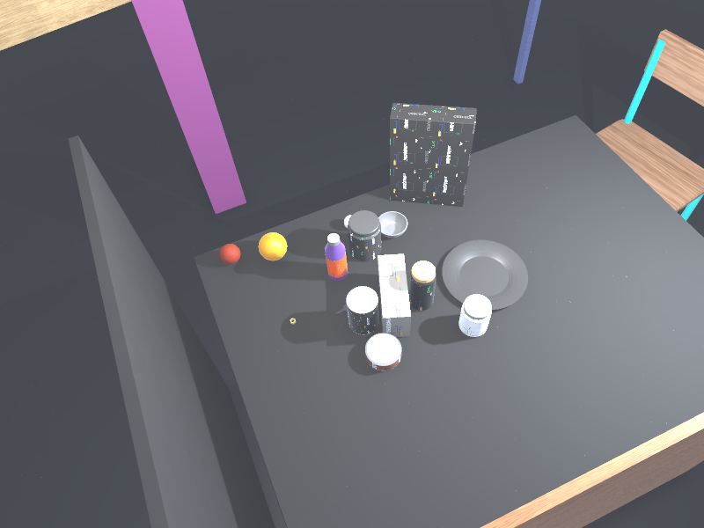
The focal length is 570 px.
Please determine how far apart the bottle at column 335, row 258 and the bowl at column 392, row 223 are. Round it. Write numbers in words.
twenty-five centimetres

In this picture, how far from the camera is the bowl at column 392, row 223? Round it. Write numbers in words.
one hundred fifty-six centimetres

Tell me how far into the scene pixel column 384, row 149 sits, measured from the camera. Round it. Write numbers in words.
two hundred ninety-one centimetres

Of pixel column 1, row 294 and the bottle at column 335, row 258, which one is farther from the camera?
pixel column 1, row 294

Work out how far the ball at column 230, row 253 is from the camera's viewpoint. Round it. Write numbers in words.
one hundred forty-eight centimetres

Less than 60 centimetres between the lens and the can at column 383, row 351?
no

